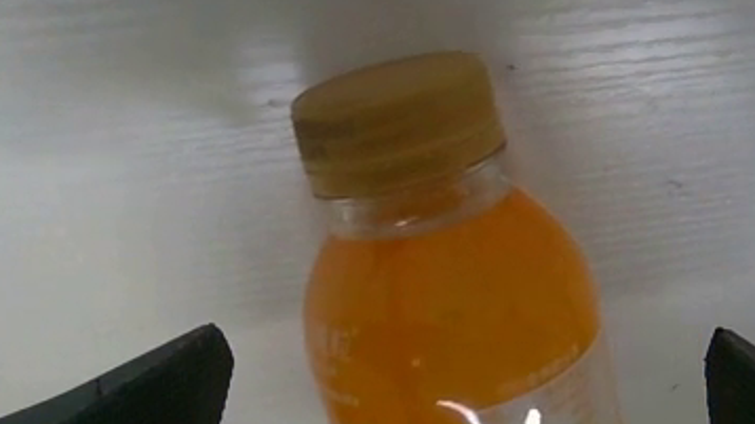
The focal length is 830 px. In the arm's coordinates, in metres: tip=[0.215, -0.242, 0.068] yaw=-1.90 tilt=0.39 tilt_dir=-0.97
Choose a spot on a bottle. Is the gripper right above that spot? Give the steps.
Bottle: at (450, 304)
Going straight down, the gripper lands at: (457, 327)
Offset right in the picture ≈ -0.001 m
Offset up in the picture ≈ 0.003 m
Picture right, in the arm's axes = (cos(yaw), sin(yaw)) = (cos(-1.90), sin(-1.90)) = (-0.323, -0.946)
Picture up, in the arm's axes = (-sin(yaw), cos(yaw)) = (0.946, -0.323)
Move = offset right * picture right + offset up * picture up = -0.001 * (-0.323, -0.946) + 0.003 * (0.946, -0.323) = (0.003, 0.000) m
New position = tip + move = (0.215, -0.242) + (0.003, 0.000) = (0.218, -0.242) m
Distance to move = sqrt(0.003^2 + 0.000^2) = 0.003 m
Lined up (within 0.02 m)? 0.003 < 0.02, so yes
